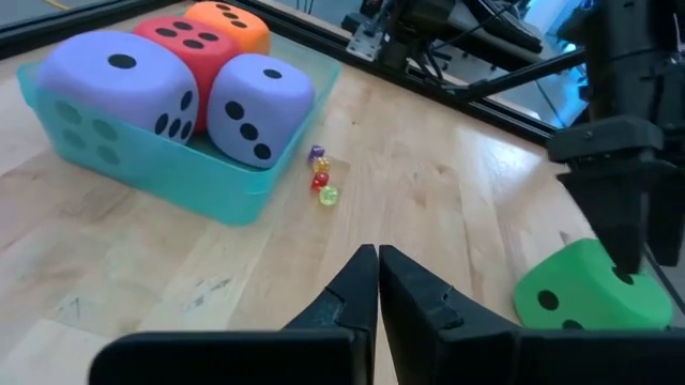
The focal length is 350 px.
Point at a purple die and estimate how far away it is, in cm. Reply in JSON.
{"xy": [262, 92], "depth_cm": 28.5}
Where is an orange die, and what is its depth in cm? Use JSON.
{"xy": [219, 15], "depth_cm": 34.9}
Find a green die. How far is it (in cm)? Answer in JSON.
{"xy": [574, 294], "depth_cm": 25.7}
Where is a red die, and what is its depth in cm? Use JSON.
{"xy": [200, 44], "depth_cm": 29.8}
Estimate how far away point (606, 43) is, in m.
0.260
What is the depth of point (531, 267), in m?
0.370
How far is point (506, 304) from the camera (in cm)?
31.8
